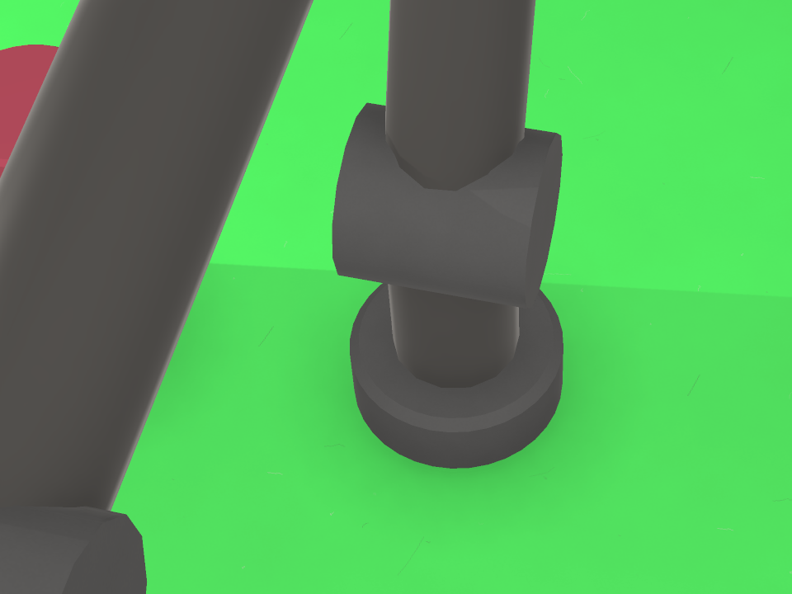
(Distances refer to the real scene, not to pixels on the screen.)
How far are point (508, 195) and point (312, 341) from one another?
0.176 meters

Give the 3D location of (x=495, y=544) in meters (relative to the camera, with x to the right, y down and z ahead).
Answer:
(0.039, 0.098, 0.791)

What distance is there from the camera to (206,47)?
0.450 meters

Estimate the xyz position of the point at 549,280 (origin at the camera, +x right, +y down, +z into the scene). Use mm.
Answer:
(67, -7, 868)

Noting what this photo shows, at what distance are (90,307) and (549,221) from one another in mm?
348

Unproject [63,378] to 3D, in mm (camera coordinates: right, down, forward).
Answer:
(-70, 17, 419)

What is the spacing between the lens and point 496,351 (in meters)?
0.783

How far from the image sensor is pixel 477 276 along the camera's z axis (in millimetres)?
718

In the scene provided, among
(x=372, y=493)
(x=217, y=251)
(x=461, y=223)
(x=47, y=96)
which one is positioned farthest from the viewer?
(x=217, y=251)

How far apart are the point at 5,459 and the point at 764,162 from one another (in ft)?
1.826

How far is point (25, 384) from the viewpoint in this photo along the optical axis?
1.367 ft

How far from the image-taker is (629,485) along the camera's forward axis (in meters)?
0.804

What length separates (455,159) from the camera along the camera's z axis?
2.304 feet

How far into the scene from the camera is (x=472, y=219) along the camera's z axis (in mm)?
708

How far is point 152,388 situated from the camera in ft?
1.440

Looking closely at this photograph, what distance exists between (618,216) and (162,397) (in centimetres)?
21.7

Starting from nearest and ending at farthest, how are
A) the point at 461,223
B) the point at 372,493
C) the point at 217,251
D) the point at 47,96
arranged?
the point at 47,96 → the point at 461,223 → the point at 372,493 → the point at 217,251

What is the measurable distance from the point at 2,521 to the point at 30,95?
364 mm

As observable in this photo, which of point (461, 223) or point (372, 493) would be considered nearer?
point (461, 223)

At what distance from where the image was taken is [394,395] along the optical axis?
0.794 metres

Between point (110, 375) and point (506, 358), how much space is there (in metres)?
0.384

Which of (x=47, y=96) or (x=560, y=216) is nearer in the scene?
(x=47, y=96)
